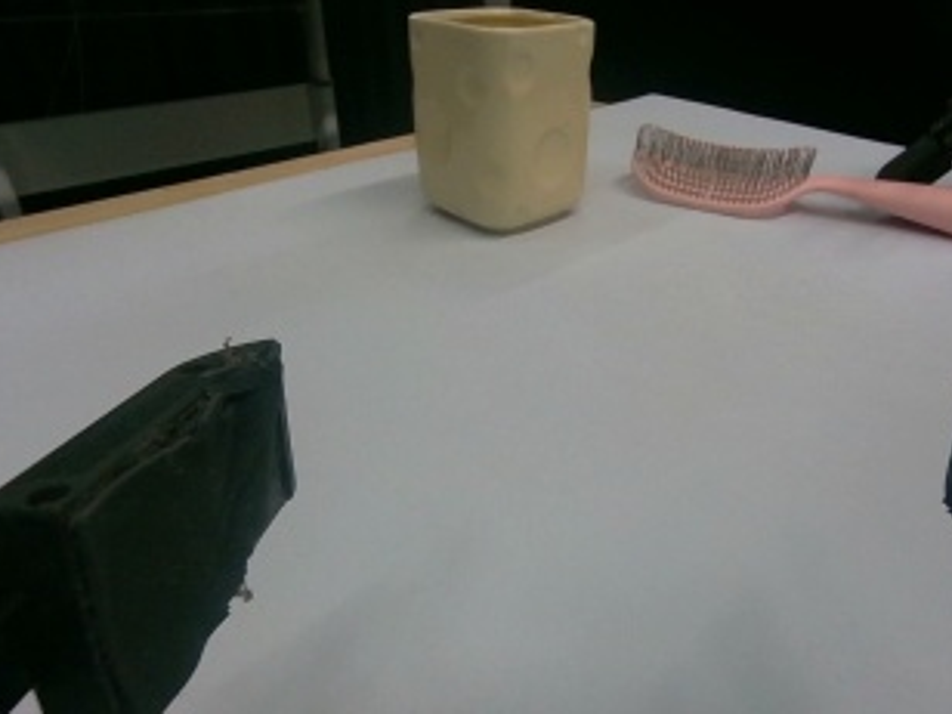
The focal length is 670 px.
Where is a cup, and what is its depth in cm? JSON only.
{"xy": [499, 57], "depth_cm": 33.1}
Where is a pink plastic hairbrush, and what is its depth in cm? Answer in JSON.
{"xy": [740, 180], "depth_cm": 44.6}
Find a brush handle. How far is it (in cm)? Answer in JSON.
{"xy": [944, 208], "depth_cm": 40.6}
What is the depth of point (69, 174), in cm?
147.9
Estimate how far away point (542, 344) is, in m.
0.291
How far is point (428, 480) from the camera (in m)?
0.218
